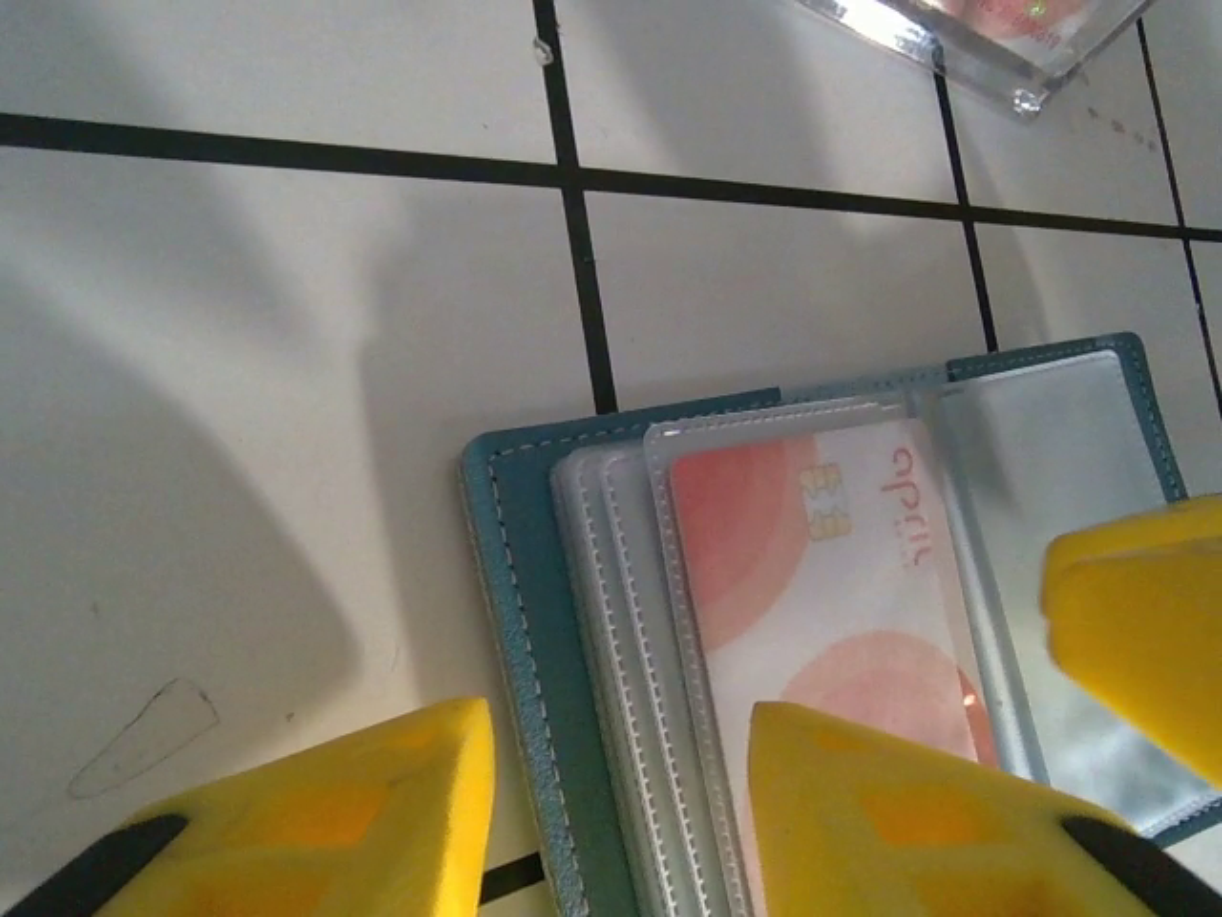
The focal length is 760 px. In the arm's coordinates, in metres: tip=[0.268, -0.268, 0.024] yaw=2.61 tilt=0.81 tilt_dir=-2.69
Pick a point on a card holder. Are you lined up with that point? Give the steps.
Card holder: pixel (508, 574)
Going straight down, the gripper lands at: (586, 728)
Error right in the picture ≈ -0.011 m
Error up in the picture ≈ 0.020 m
Picture right, in the arm's axes = (cos(yaw), sin(yaw)) = (cos(2.61), sin(2.61)) = (-0.862, 0.507)
Picture up, in the arm's axes = (-sin(yaw), cos(yaw)) = (-0.507, -0.862)
Move = error right * picture right + error up * picture up = -0.011 * (-0.862, 0.507) + 0.020 * (-0.507, -0.862) = (-0.001, -0.023) m
Goal = tip + move = (0.268, -0.268) + (-0.001, -0.023) = (0.267, -0.291) m
Distance to move = sqrt((-0.001)^2 + (-0.023)^2) = 0.023 m
Lined up (within 0.02 m)? 0.023 >= 0.02, so no
